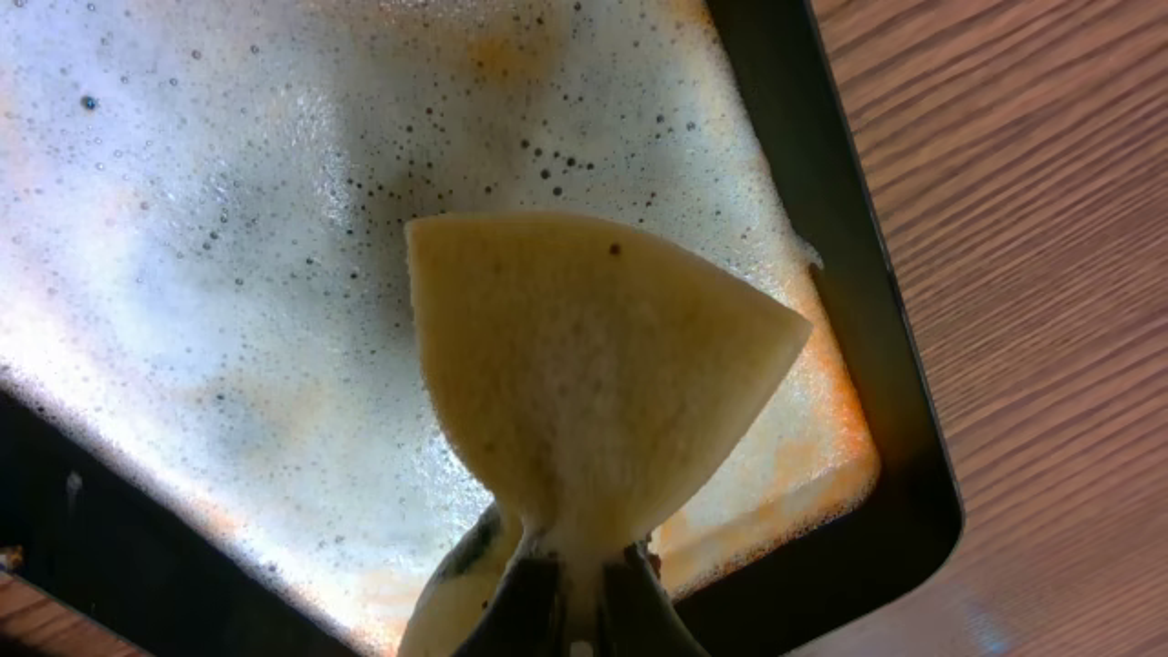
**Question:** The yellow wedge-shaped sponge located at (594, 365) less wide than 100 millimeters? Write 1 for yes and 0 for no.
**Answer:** 1

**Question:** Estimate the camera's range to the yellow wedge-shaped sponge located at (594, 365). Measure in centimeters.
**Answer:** 8.5

